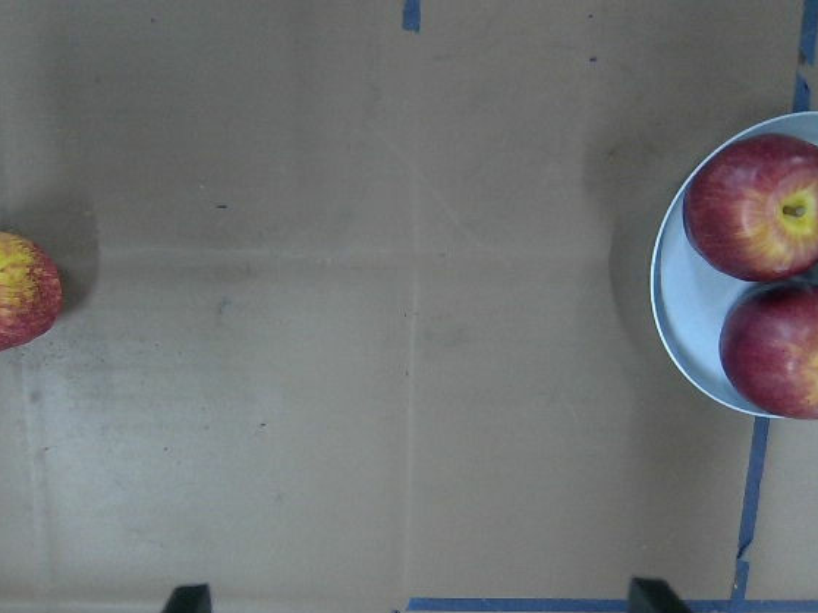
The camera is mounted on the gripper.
Q1. Right or left — which way should the gripper go to back away from the dark red apple at (777, 329)?
A1. left

Q2. Judging by the picture, is the plate at (692, 296) right of the gripper or left of it?
A2. right

